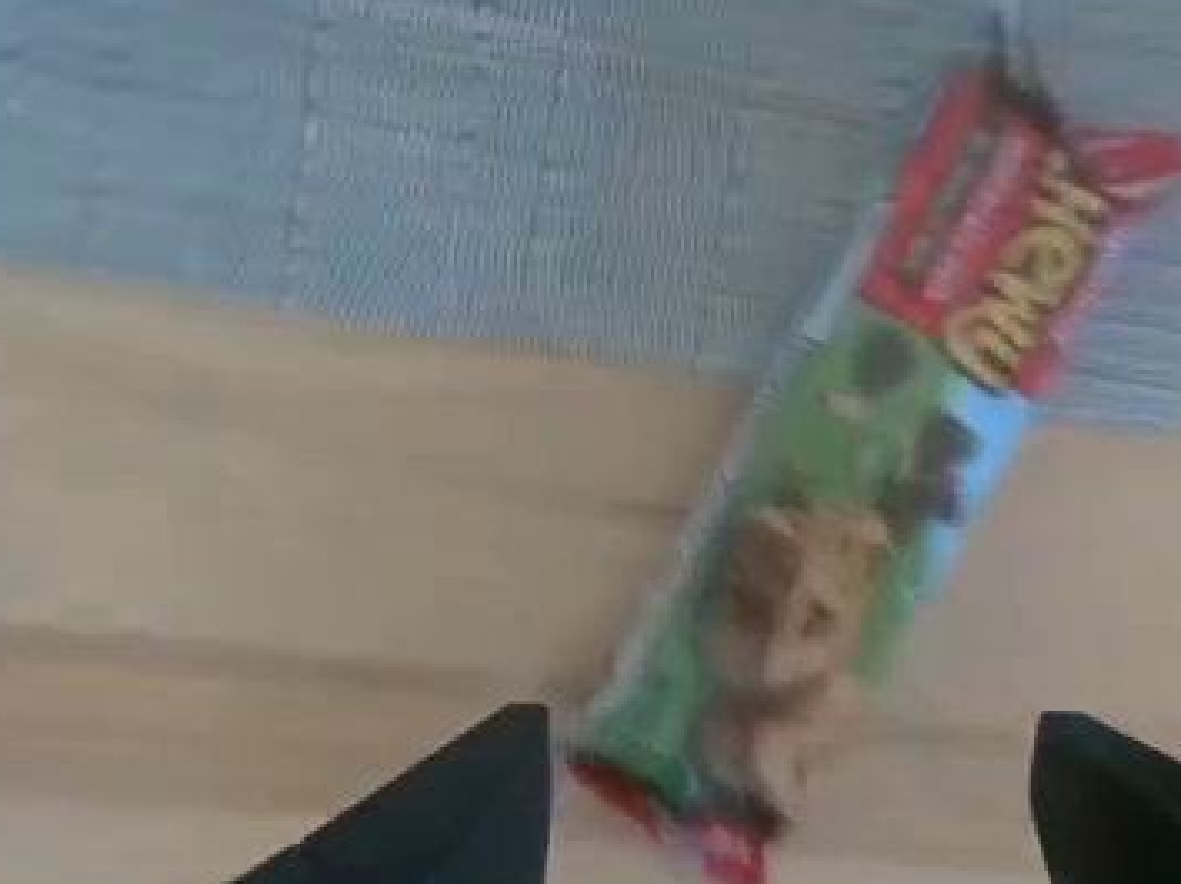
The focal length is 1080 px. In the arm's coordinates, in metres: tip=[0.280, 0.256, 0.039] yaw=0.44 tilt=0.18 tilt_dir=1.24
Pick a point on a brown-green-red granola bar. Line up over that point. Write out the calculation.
Brown-green-red granola bar: pixel (839, 582)
Where the gripper would land: (744, 637)
Gap right in the image ≈ 0.012 m
Gap up in the image ≈ 0.007 m
Image right, in the arm's axes = (cos(yaw), sin(yaw)) = (cos(0.44), sin(0.44)) = (0.905, 0.426)
Image up, in the arm's axes = (-sin(yaw), cos(yaw)) = (-0.426, 0.905)
Move = gap right · image right + gap up · image up = 0.012 · (0.905, 0.426) + 0.007 · (-0.426, 0.905) = (0.008, 0.011) m
New position = tip + move = (0.280, 0.256) + (0.008, 0.011) = (0.288, 0.267) m
Length of the move = √(0.008² + 0.011²) = 0.014 m
Lined up before moving (within 0.02 m)? 0.014 < 0.02, so yes
